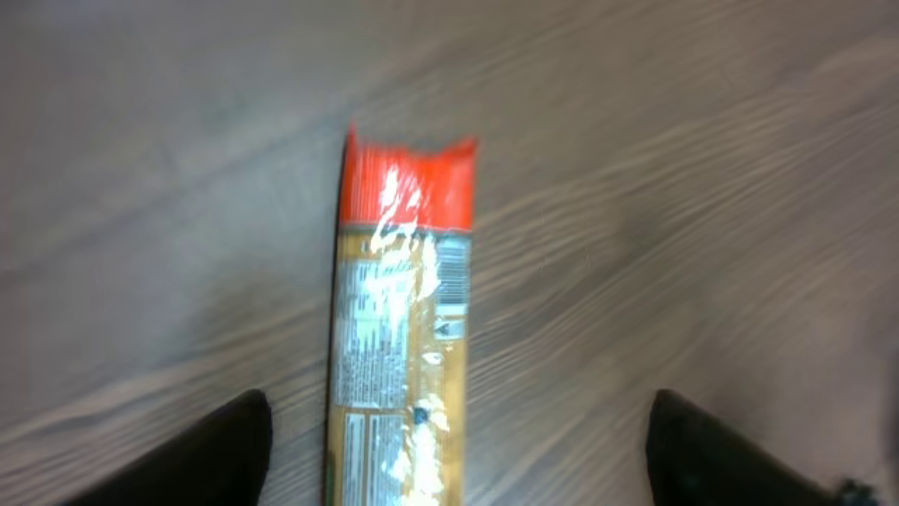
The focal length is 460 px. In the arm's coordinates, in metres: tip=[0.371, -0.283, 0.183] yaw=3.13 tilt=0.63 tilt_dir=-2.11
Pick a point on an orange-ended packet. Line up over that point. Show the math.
Orange-ended packet: at (403, 234)
Going straight down, the gripper lands at: (341, 335)
Error right in the image ≈ 0.031 m
Error up in the image ≈ 0.058 m
Image right, in the arm's axes = (cos(yaw), sin(yaw)) = (cos(3.13), sin(3.13)) = (-1.000, 0.012)
Image up, in the arm's axes = (-sin(yaw), cos(yaw)) = (-0.012, -1.000)
Move = error right × image right + error up × image up = 0.031 × (-1.000, 0.012) + 0.058 × (-0.012, -1.000) = (-0.032, -0.058) m
Target = tip + move = (0.371, -0.283) + (-0.032, -0.058) = (0.339, -0.341) m
Length of the move = √((-0.032)² + (-0.058)²) = 0.066 m
Lined up before moving (within 0.02 m)? 0.066 ≥ 0.02, so no
